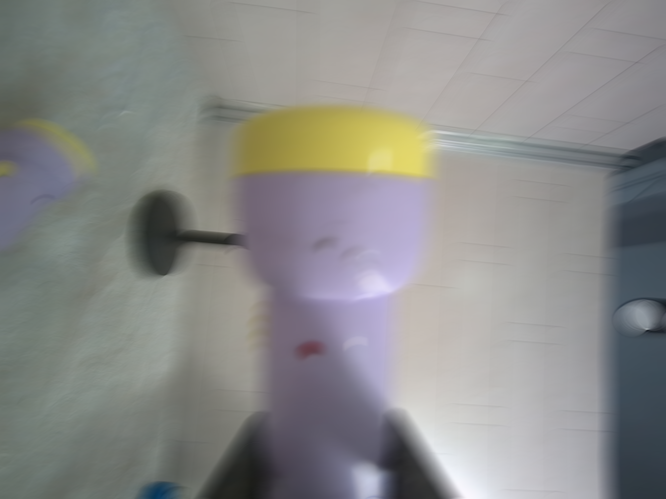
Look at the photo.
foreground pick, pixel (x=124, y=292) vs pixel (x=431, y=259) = Pixel (x=124, y=292).
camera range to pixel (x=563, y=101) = 52.4 cm.
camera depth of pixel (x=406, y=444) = 7.6 cm.
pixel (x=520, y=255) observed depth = 64.5 cm.
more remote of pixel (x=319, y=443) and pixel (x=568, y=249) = Pixel (x=568, y=249).
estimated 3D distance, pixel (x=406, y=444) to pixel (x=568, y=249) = 78.4 cm.
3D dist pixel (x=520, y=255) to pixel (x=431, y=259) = 21.0 cm.
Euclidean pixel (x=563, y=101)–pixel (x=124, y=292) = 75.2 cm.
